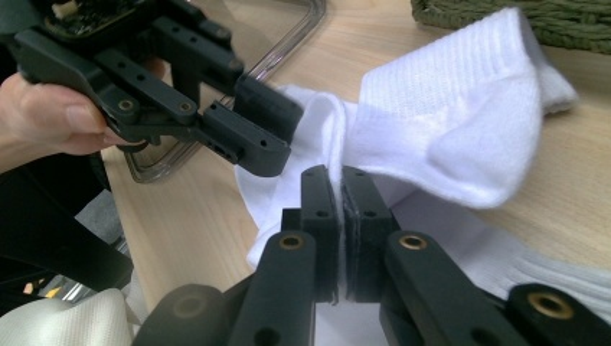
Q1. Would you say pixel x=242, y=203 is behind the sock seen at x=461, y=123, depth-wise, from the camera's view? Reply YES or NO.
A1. YES.

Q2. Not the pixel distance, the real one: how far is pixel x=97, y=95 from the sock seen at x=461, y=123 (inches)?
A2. 5.5 inches.

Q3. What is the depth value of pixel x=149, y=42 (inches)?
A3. 6.3 inches.

